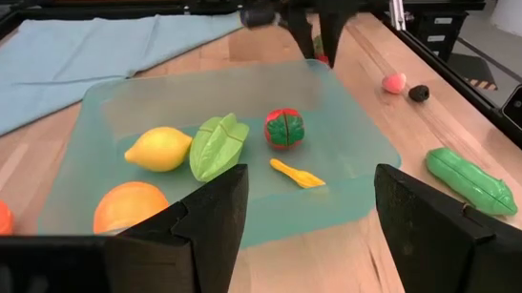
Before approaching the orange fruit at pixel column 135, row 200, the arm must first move 11.8 cm to the left and 7.1 cm down.
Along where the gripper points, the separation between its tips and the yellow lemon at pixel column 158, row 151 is 16.4 cm.
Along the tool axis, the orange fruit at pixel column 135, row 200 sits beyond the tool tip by 9.1 cm.
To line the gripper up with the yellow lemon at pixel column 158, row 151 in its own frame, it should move 12.8 cm to the left and 6.6 cm down.
